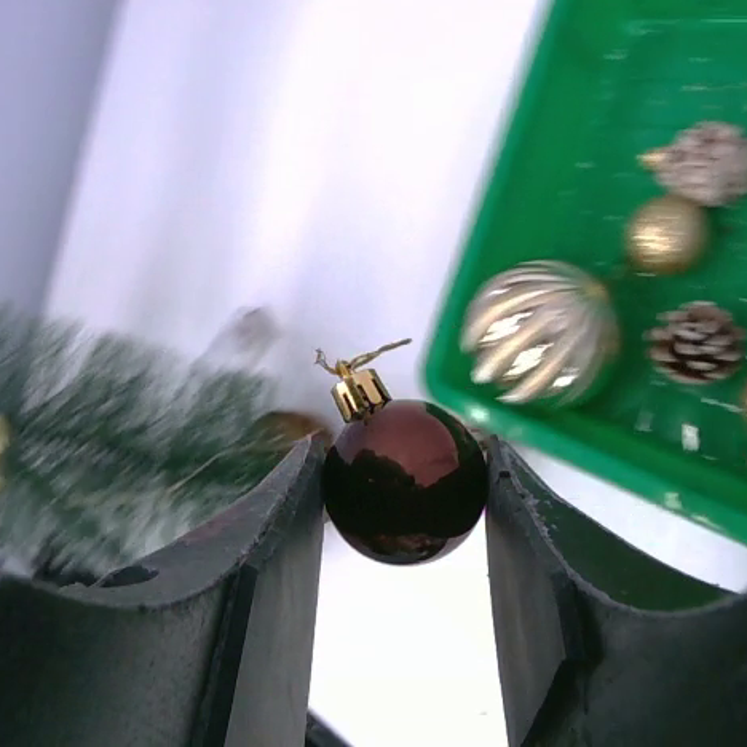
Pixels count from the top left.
What depth does the camera see the dark red bauble seen at (403, 468) at?
Options: 3 in | 5 in
Answer: 5 in
If you stretched a string from the glossy ball seen at (669, 229) straight to the dark red bauble seen at (403, 468), how long would it be?
Options: 14 in | 8 in
Answer: 8 in
